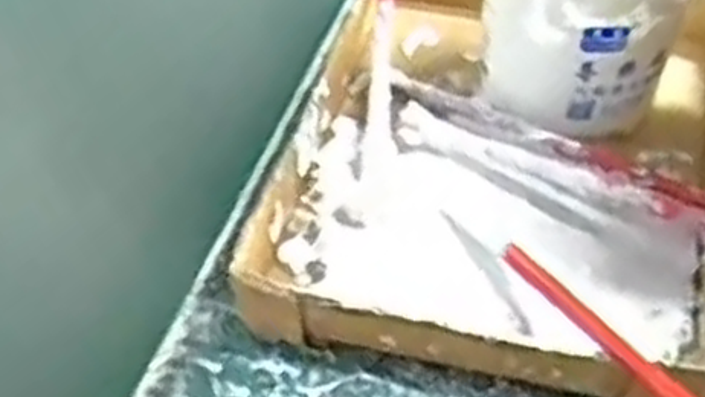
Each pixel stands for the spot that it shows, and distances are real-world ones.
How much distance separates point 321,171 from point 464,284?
113 mm

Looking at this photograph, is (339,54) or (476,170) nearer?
(476,170)

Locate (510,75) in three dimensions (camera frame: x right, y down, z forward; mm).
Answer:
(92, -72, 638)

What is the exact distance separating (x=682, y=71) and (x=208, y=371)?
372 mm

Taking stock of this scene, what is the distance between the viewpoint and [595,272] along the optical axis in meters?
0.562

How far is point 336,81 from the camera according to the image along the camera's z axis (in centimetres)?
68.1

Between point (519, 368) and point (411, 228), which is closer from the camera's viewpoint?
point (519, 368)

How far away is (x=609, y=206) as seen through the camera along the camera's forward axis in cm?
58.0

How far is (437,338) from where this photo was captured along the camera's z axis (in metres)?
0.505

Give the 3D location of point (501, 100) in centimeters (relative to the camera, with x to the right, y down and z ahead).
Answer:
(9.0, -5.9, 65.9)

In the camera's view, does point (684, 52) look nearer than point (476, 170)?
No

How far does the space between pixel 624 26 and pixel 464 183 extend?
120 millimetres

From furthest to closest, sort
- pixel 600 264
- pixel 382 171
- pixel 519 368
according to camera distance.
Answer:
pixel 382 171
pixel 600 264
pixel 519 368

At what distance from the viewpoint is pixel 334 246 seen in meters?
0.587

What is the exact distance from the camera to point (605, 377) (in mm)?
496

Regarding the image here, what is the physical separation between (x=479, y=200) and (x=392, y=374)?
0.134 metres

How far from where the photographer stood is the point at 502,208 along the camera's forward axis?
0.604 m

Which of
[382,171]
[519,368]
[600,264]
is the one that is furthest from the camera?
[382,171]

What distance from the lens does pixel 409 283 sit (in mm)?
575

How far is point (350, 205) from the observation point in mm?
605

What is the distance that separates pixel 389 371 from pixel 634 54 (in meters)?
0.231

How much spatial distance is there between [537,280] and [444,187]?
0.345 feet

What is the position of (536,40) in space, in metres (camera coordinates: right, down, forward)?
(0.101, -0.087, 0.601)
